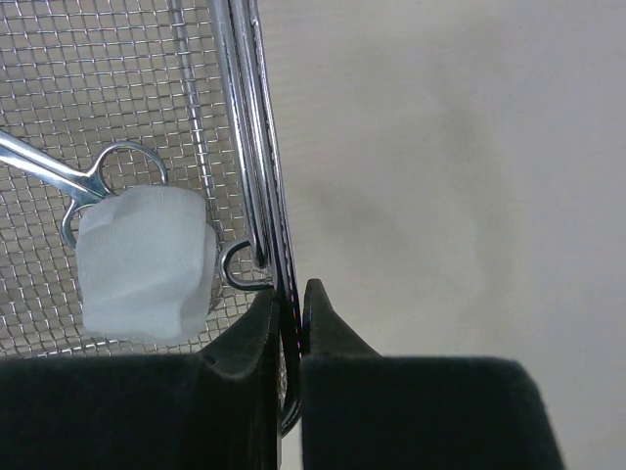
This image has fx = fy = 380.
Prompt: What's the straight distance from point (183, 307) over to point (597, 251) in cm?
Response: 25.6 cm.

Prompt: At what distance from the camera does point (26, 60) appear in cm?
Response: 16.3 cm.

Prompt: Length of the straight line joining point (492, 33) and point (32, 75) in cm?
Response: 22.0 cm.

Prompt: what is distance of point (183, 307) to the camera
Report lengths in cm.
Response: 14.7 cm.

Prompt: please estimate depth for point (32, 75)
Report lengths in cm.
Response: 16.6 cm.

